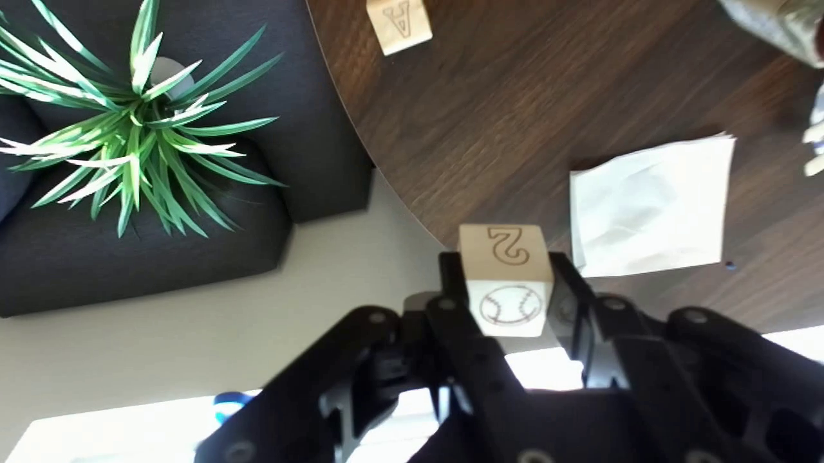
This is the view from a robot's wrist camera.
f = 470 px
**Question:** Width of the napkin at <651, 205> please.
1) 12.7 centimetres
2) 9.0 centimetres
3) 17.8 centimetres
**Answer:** 1

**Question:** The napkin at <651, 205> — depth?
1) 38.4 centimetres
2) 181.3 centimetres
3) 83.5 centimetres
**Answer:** 1

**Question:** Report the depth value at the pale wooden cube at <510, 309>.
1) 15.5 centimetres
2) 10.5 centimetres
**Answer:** 1

